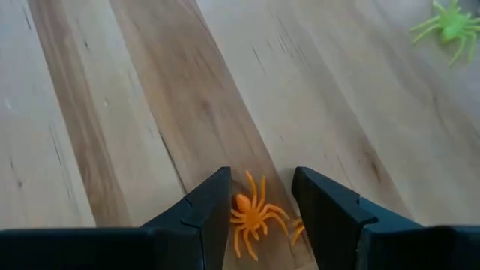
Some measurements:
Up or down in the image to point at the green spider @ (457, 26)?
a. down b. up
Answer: b
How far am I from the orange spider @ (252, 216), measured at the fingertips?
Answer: 1.8 cm.
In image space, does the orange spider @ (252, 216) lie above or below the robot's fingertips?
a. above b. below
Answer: b
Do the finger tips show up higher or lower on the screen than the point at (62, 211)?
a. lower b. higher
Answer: b
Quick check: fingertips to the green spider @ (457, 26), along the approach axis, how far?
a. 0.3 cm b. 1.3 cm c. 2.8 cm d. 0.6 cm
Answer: c
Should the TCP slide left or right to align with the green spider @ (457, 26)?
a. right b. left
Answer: a
